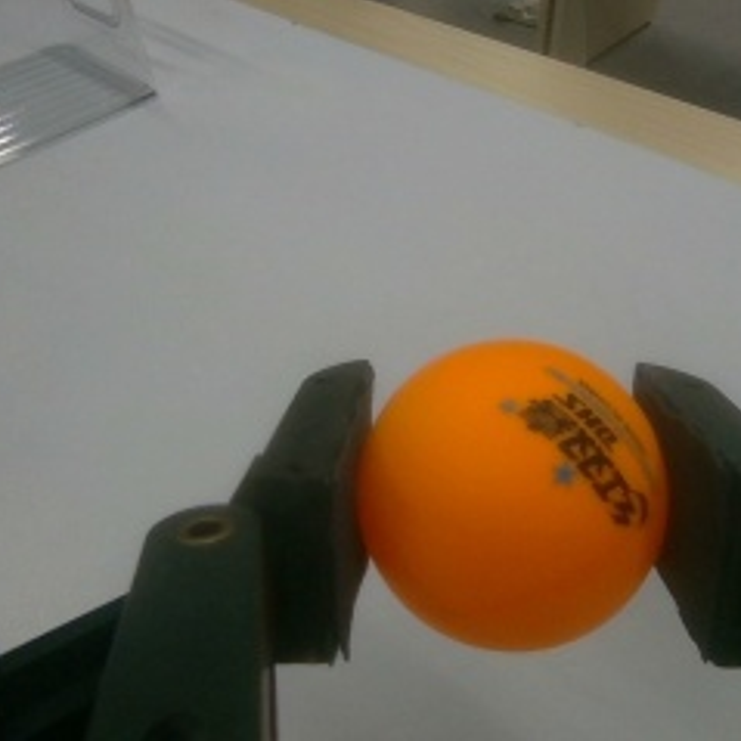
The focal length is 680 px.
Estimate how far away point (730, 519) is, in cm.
7.0
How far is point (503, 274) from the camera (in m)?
0.256
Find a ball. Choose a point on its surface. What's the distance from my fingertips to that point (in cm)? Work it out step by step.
Where the fingertips would meet: at (492, 408), depth ≈ 11.2 cm
Ball: at (510, 463), depth ≈ 7.2 cm
Forward = object depth − fingertip depth = 7.2 − 11.2 = -4.0 cm
Right of the fingertips ≈ -0.1 cm
Down from the fingertips ≈ 0.4 cm
Total distance = √(forward² + right² + down²) = √((-4.0)² + (-0.1)² + 0.4²) = 4.0 cm
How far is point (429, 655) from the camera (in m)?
0.164
